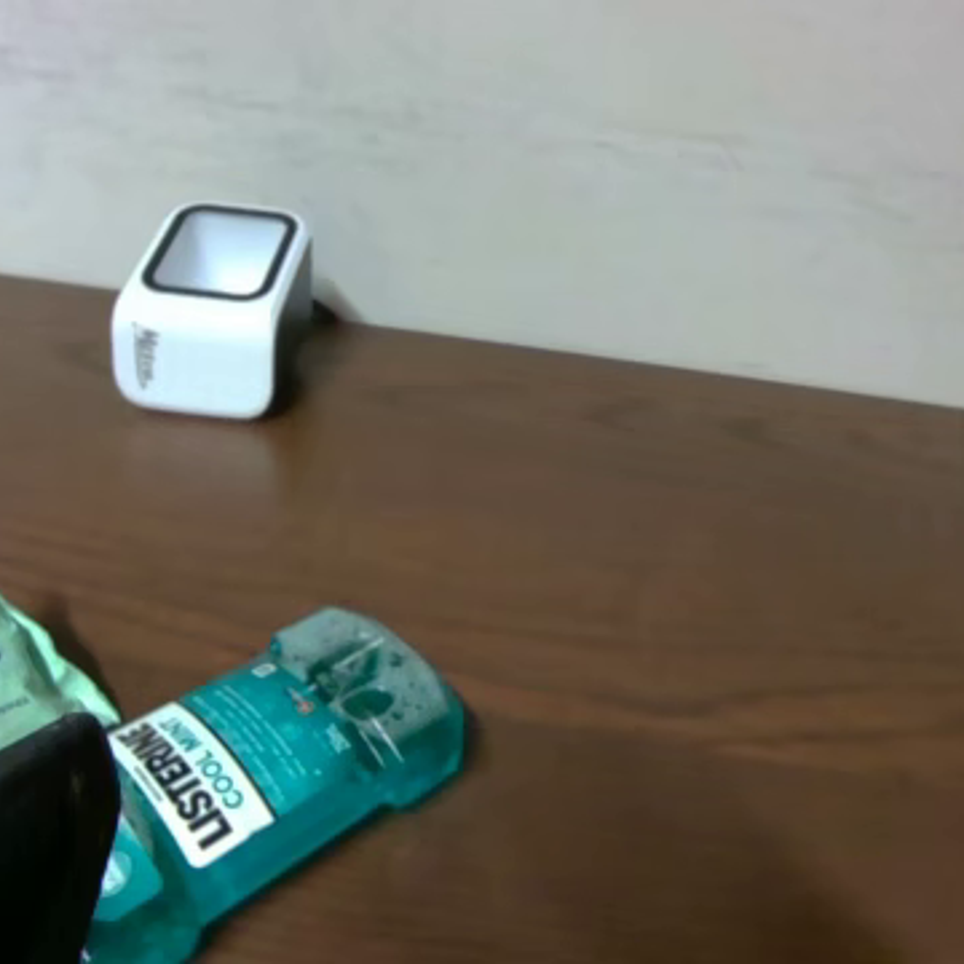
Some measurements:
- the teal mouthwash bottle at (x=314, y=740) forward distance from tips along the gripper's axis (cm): 13.4
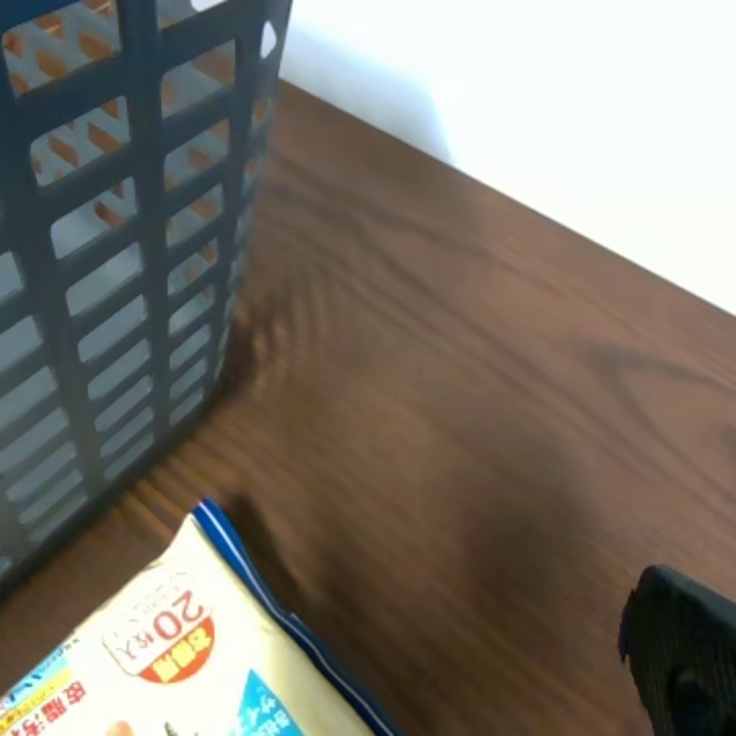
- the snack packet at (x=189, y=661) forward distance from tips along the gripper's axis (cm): 9.7
